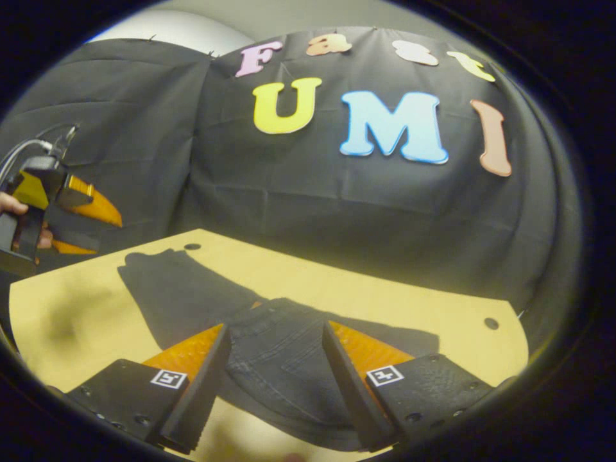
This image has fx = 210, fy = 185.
Depth reading at the spot at pixel column 418, row 118, in millimeters? Just the number. Answer: 522
From the camera's point of view, is the spot at pixel column 209, row 141 more than 1600 mm away? Answer: No
From the camera, how far is the spot at pixel column 346, row 355, in millimeters? Just the number. Answer: 98
The spot at pixel column 198, row 245 and the spot at pixel column 366, row 346: which is further from the camera? Answer: spot at pixel column 198, row 245
Quick one: depth of the spot at pixel column 357, row 346, in millimeters? Just the number. Answer: 109
depth of the spot at pixel column 380, row 221
Answer in millimeters. Just the number. Answer: 650
Next, the distance between the spot at pixel column 346, row 355 and the spot at pixel column 366, row 346. Answer in millimeters. Just the number. Answer: 17
